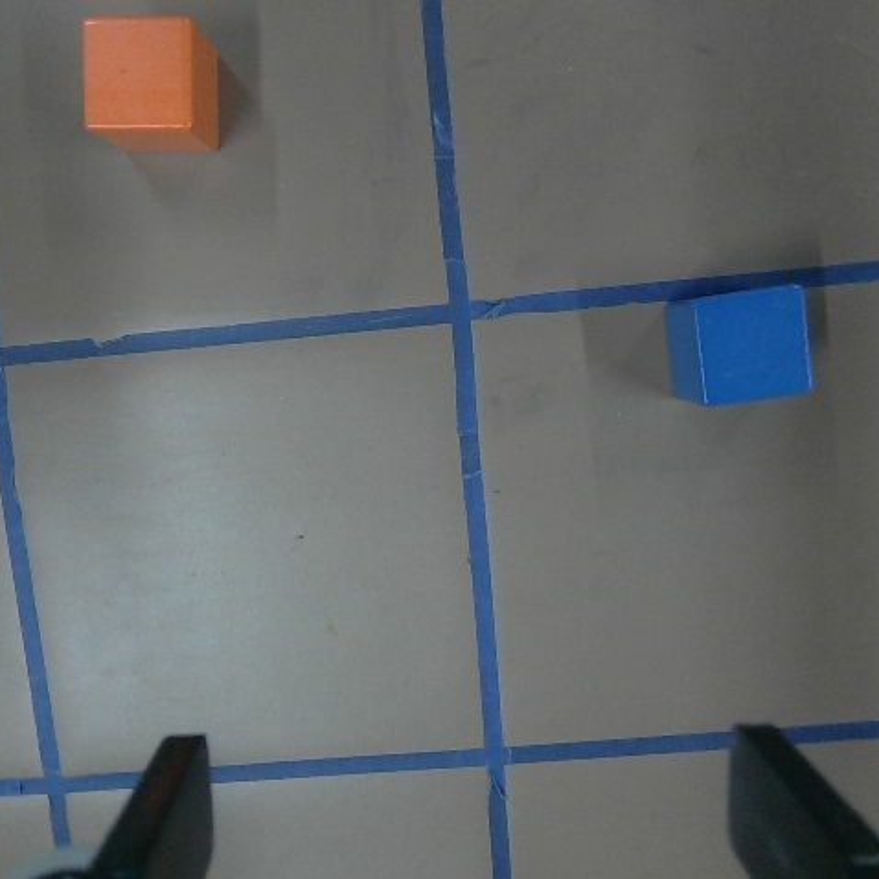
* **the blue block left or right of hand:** Right.
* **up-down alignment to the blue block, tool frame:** Up 7.6 cm.
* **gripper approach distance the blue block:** 23.3 cm.
